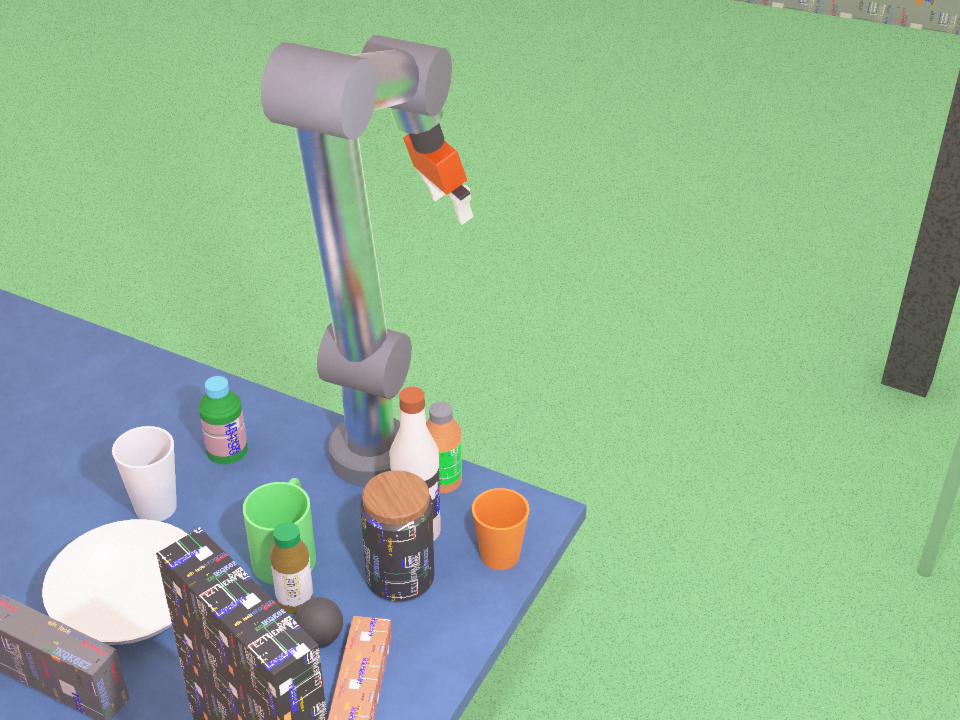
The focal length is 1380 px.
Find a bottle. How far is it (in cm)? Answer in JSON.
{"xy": [222, 422], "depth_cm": 182.1}
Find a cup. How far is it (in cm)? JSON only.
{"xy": [150, 480], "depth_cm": 172.9}
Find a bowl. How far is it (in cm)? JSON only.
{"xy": [112, 582], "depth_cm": 170.6}
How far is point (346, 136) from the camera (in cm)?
143.5
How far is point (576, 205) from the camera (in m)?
3.69
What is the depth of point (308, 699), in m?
1.32
